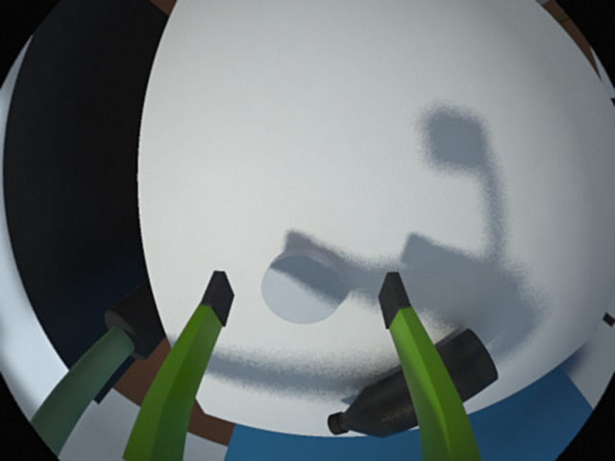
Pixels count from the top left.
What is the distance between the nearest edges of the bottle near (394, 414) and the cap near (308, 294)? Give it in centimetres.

about 11 cm

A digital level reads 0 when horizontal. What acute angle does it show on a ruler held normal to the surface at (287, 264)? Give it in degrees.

about 90 degrees

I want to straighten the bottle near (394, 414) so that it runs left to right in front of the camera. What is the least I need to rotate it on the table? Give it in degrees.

about 37 degrees

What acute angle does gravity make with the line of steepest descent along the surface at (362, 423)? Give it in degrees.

about 33 degrees

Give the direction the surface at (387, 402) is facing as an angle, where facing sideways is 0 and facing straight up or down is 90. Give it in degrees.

about 18 degrees

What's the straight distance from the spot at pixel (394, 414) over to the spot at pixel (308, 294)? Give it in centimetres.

about 15 cm

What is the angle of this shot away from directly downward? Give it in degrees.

about 16 degrees

